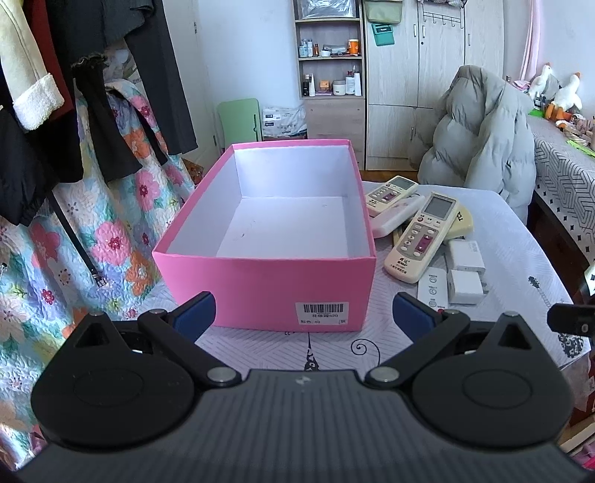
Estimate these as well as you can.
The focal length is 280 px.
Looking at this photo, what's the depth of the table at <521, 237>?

379 millimeters.

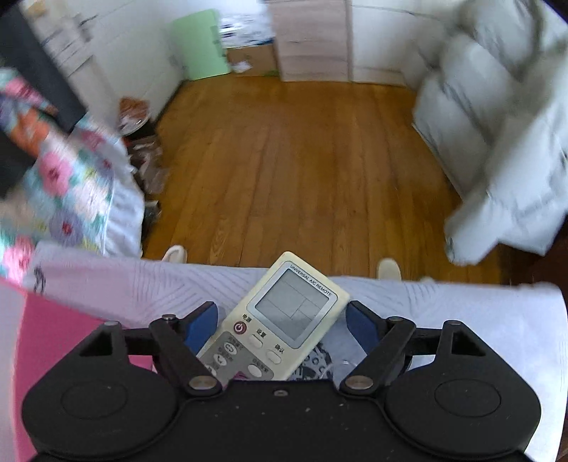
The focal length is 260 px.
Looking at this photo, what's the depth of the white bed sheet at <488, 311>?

141 millimeters.

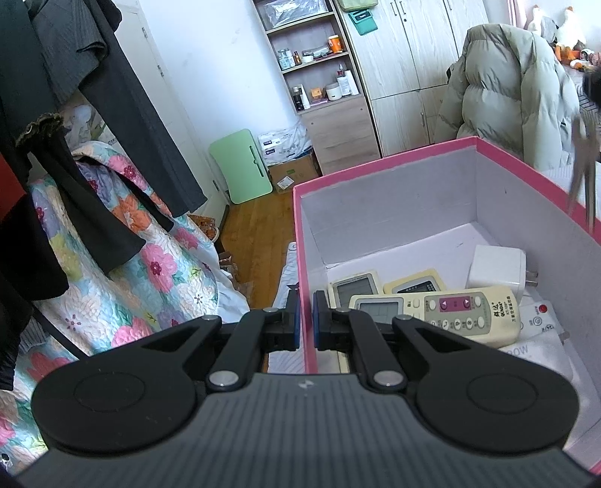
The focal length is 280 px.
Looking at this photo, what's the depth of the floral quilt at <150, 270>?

823 millimeters.

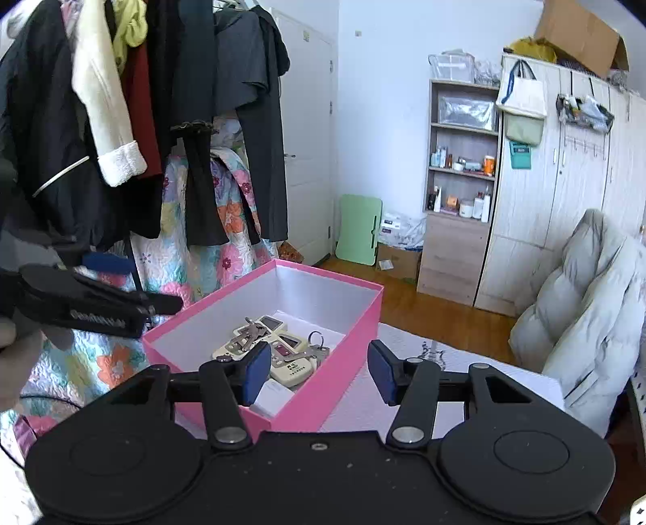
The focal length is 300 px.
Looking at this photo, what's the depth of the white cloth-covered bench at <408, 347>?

489 millimeters.

